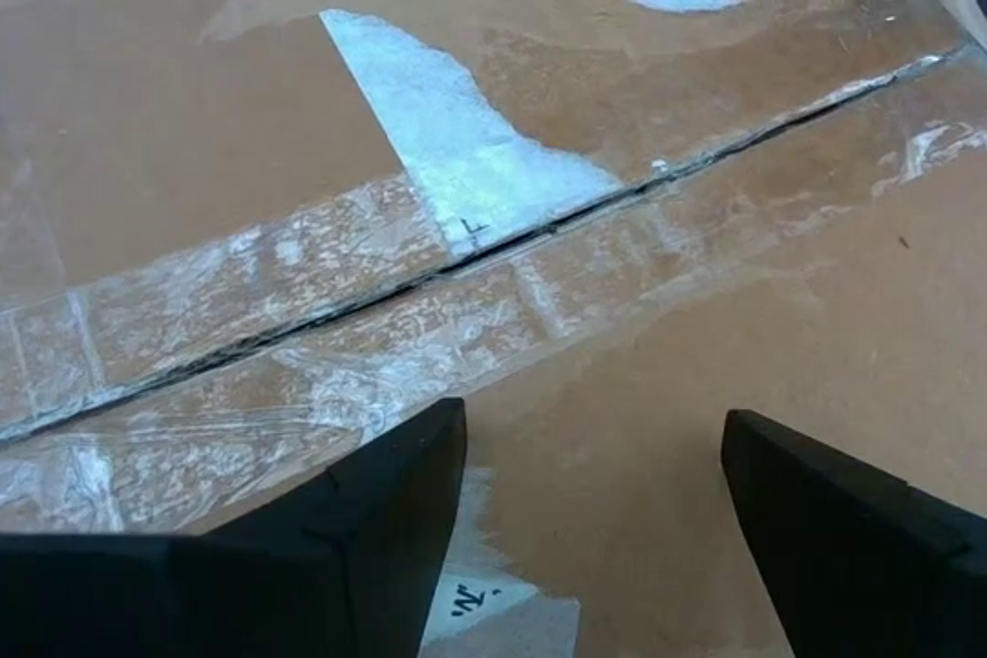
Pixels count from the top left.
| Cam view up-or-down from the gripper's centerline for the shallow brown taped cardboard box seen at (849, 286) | up |
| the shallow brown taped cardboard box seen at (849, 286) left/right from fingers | 63 mm to the right |
